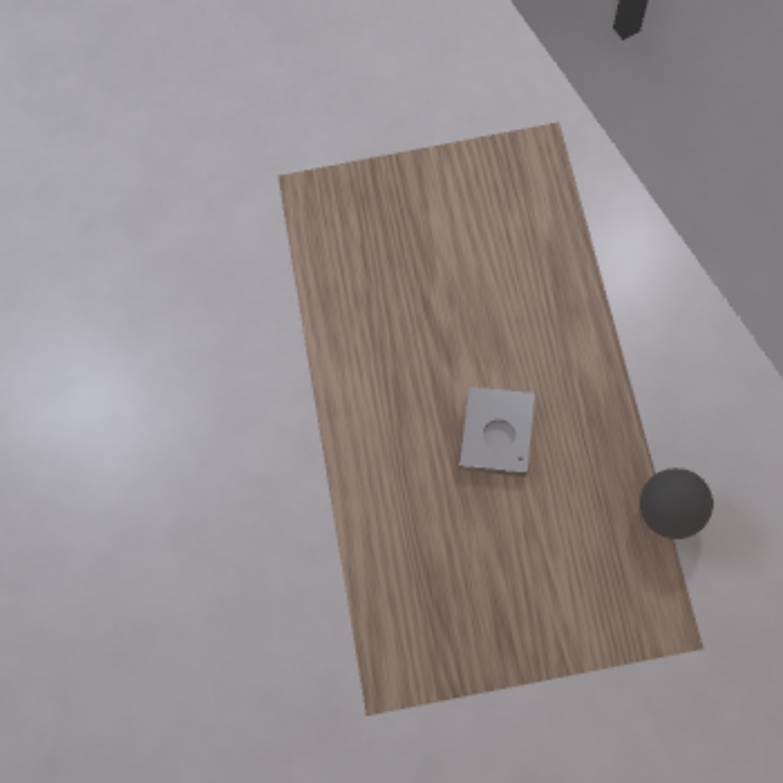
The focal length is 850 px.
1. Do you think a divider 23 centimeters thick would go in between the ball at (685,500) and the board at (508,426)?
No
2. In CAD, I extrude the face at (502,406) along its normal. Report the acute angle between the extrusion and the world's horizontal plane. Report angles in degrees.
90
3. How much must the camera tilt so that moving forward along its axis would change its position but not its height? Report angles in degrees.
69
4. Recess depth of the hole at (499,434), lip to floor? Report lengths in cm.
1
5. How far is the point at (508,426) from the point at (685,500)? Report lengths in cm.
19
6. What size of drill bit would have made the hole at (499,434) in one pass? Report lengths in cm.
3
